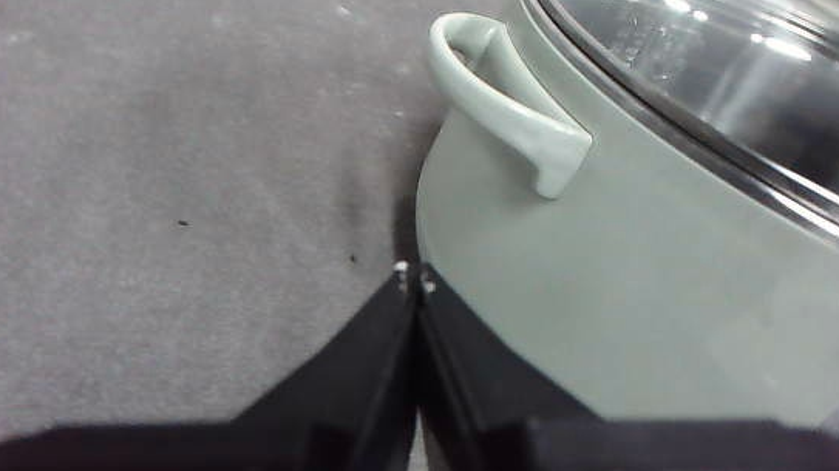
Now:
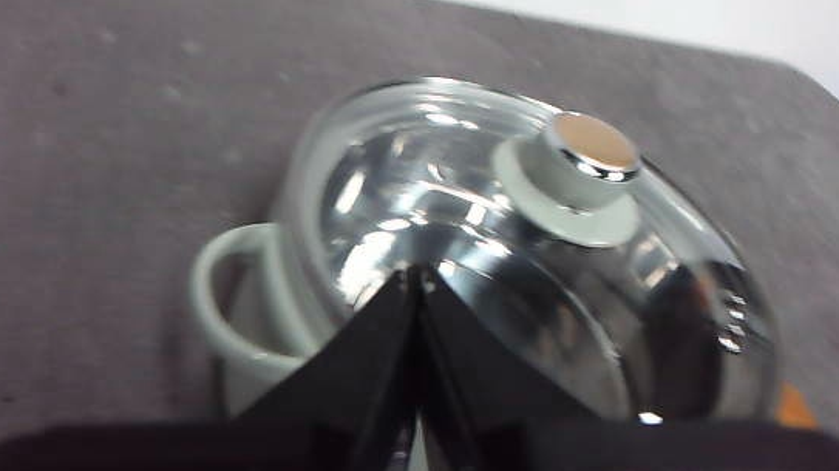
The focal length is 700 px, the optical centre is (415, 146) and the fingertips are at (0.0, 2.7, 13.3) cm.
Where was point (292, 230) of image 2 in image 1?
[536, 24]
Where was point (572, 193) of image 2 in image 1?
out of view
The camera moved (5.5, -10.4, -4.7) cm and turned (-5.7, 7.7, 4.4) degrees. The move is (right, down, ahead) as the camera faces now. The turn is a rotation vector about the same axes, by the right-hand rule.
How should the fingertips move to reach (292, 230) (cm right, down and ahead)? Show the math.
Match in image 1: (536, 24)
Lens distortion: small
Corrected for the turn = (536, 24) rotated by (5.7, -7.7, -4.4) degrees = (430, -53)
Disparity in y = -53 - 230 = -283 px
Pixels from centre = -53 - 146 = -199 px
Depth = (focal length · move down - pixels from centre · move ahead) / disparity = (700 · (-10.4) - (-199) · (-4.7)) / (-283) = (-7280 - 935.3) / (-283) = -8215.3 / (-283) = 29.0 cm
Right of the camera = (x - centre x) · depth / focal length = (292 - 415) · 29.0 / 700 = -5.1 cm
Down from the camera = (y - centre y) · depth / focal length = (230 - 146) · 29.0 / 700 = 3.5 cm
From the fingertips = (right, down, depth) - fingertips = (-5.1, 3.5, 29.0) - (0.0, 2.7, 13.3) = (-5.1, 0.8, 15.7) cm
Between the fingers? no
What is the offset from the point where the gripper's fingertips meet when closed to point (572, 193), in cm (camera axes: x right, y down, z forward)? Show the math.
Match in image 1: out of view, so can't triangulate
Depth ≈ 29.1 cm
Right of the camera = (x - centre x) · depth / focal length = (572 - 415) · 29.1 / 700 = 6.5 cm
Down from the camera = (y - centre y) · depth / focal length = (193 - 146) · 29.1 / 700 = 2.0 cm
From the fingertips = (right, down, depth) - fingertips = (6.5, 2.0, 29.1) - (0.0, 2.7, 13.3) = (6.5, -0.7, 15.8) cm
Between the fingers? no
